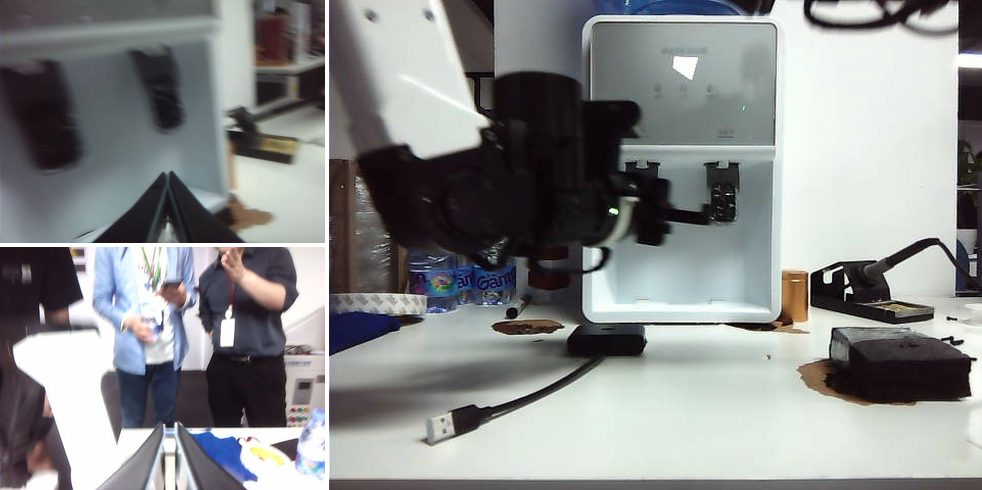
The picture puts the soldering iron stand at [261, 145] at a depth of forty-one centimetres.
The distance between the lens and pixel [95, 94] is twenty centimetres.
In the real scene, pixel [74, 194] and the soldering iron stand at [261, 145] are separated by thirty-two centimetres, point to point.
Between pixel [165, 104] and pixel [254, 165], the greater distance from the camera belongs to pixel [254, 165].
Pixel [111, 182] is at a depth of twenty-five centimetres.
